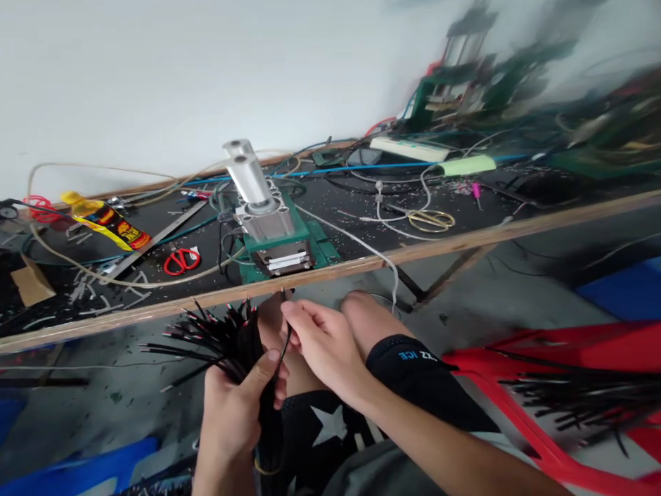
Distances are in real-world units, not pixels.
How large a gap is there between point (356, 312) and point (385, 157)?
613mm

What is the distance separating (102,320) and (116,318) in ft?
0.087

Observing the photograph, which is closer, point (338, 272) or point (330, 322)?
point (330, 322)

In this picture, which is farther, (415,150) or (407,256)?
(415,150)

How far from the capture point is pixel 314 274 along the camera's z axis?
376 mm

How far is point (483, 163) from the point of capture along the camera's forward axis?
0.618 m

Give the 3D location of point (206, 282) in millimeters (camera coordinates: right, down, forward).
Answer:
(-236, 89, 383)

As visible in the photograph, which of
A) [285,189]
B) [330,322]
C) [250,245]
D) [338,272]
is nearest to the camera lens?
[330,322]

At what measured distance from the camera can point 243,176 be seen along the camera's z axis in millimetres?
185

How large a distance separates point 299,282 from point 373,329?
239 mm

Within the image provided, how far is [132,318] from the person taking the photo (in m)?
0.308

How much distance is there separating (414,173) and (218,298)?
0.630m

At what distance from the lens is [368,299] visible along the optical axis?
0.574 meters

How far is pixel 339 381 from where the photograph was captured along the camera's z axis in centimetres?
21.4

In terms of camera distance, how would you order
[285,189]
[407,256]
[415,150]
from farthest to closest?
1. [415,150]
2. [407,256]
3. [285,189]

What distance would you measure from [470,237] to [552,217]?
16.2 centimetres

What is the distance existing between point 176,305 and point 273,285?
176 millimetres

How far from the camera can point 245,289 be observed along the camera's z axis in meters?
0.356

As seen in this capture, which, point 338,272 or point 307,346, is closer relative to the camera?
point 307,346

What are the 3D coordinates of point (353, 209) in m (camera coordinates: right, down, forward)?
(0.048, -0.119, 0.535)

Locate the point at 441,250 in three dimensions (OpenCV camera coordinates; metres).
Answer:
(0.188, 0.005, 0.442)

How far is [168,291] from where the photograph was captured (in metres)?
0.369

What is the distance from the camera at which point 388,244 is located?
45.4 cm
